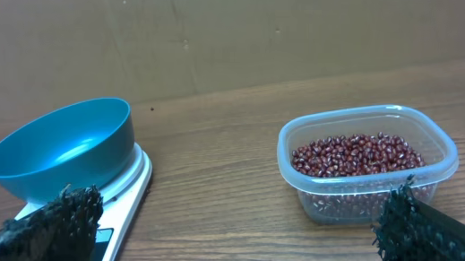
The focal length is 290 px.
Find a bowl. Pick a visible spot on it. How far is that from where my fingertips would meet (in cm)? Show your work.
Where the fingertips would meet: pixel (243, 205), depth ≈ 9.5 cm
Bowl: pixel (340, 199), depth ≈ 25.4 cm
Forward = object depth − fingertip depth = 25.4 − 9.5 = 15.9 cm
Right of the fingertips ≈ 8.5 cm
Down from the fingertips ≈ 5.4 cm
Straight-line distance = √(forward² + right² + down²) = √(15.9² + 8.5² + 5.4²) = 18.8 cm
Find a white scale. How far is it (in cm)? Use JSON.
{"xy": [122, 192], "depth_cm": 35.4}
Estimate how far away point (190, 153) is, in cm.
44.7
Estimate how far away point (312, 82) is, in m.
0.595
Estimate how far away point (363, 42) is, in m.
0.579
